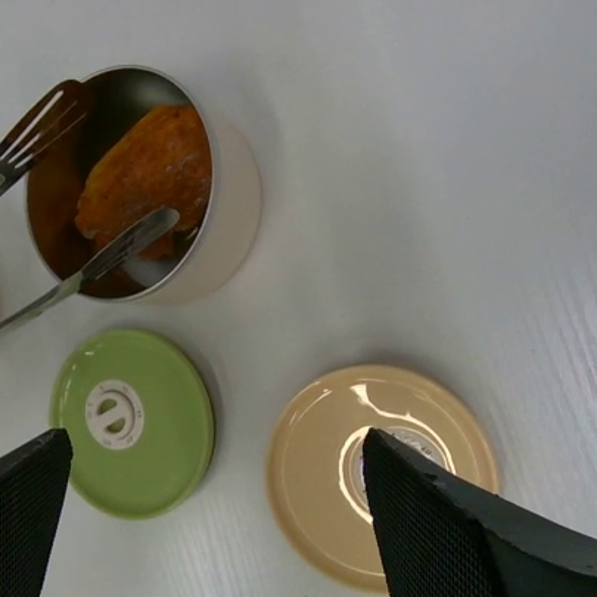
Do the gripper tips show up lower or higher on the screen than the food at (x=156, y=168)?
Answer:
lower
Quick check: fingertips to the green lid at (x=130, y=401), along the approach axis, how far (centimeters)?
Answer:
12.3
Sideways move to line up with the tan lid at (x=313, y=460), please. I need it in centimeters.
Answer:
4.9 right
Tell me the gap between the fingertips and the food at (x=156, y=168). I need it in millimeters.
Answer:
176
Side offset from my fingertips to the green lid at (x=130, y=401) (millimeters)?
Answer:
54 left
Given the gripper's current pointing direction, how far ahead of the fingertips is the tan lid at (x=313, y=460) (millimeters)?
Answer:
73
